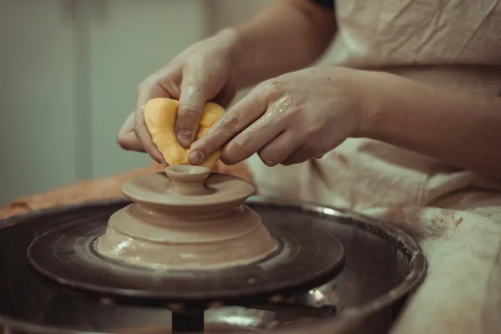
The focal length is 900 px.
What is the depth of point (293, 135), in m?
0.879
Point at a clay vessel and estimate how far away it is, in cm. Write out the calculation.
Location: (187, 222)
Endpoints: (108, 222), (260, 222)
Span in pixels = 260 - 108 = 152 px
True span ≈ 14.5 cm
Distance from the camera = focal length * true span / span in pixels = 900 * 14.5 / 152 = 85.9 cm
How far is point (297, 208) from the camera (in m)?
1.063
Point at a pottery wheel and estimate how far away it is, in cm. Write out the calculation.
Location: (189, 283)
Endpoints: (29, 248), (342, 250)
Span in pixels = sqrt((342 - 29)^2 + (250 - 248)^2) = 313 px
True span ≈ 29.3 cm
Distance from the camera = focal length * true span / span in pixels = 900 * 29.3 / 313 = 84.2 cm
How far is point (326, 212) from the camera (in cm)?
104.2
